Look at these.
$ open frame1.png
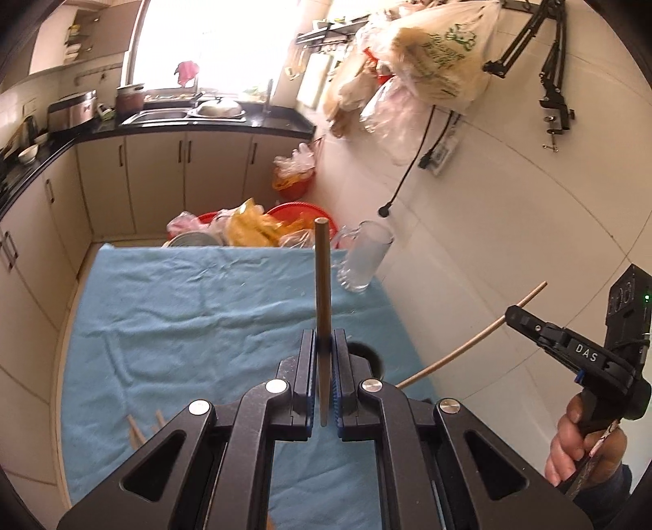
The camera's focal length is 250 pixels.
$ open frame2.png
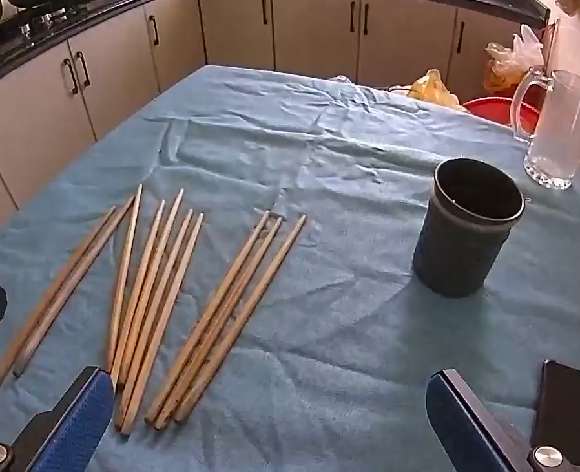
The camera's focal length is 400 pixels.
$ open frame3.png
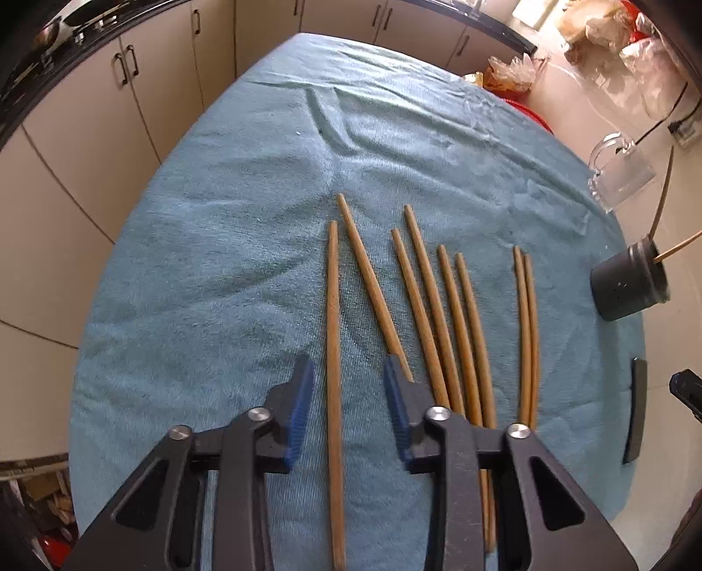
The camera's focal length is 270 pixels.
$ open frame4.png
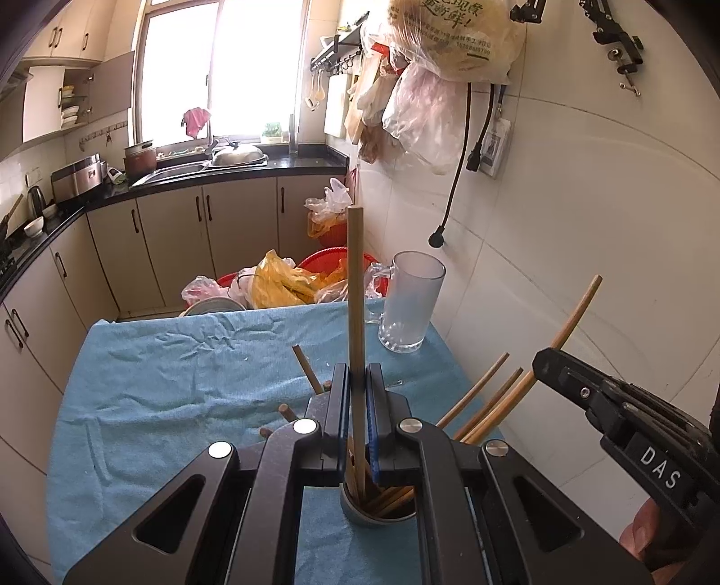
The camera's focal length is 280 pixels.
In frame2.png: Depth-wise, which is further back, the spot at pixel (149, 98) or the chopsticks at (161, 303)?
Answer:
The spot at pixel (149, 98).
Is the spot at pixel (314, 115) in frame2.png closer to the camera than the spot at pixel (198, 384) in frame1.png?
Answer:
No.
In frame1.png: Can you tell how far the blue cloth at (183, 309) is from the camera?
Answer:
About 0.413 meters.
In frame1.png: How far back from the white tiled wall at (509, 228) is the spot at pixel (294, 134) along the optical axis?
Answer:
About 0.840 meters.
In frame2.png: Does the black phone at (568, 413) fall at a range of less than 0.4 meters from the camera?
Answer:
Yes.
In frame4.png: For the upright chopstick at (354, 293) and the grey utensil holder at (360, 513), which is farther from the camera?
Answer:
The grey utensil holder.
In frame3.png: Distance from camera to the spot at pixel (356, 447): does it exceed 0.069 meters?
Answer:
Yes.
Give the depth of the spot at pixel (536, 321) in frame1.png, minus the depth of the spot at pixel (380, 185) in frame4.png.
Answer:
-0.766 meters.
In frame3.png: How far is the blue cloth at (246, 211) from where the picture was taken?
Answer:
About 0.162 meters.
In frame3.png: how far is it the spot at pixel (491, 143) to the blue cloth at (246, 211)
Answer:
About 0.291 meters.
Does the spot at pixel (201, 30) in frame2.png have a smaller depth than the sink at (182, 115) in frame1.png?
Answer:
No.
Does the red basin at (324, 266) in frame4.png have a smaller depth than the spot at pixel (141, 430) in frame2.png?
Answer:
No.
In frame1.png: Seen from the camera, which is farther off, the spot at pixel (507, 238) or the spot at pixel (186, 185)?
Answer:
The spot at pixel (186, 185).
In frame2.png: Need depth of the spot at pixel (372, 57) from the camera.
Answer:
About 1.466 meters.
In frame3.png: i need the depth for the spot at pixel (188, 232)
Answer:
About 0.148 meters.
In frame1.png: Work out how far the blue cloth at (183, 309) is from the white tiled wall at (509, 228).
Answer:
About 0.662 meters.
